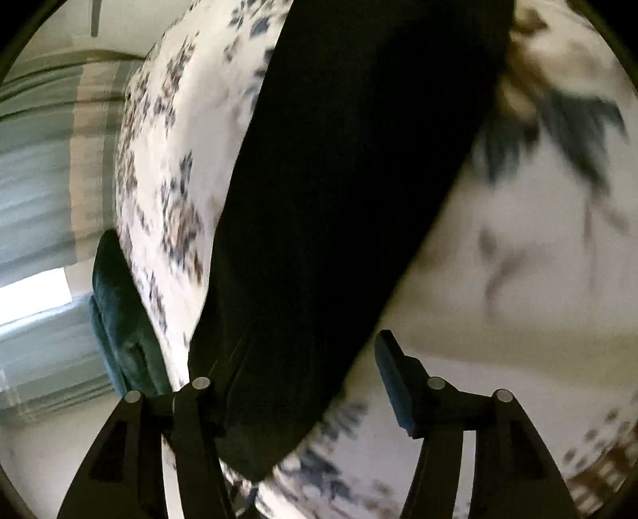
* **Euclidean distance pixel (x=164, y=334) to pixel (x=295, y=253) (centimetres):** 57
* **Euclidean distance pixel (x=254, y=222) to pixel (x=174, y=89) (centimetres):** 41
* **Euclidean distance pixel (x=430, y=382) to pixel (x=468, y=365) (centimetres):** 6
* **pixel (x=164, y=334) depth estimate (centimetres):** 54
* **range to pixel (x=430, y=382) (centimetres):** 7
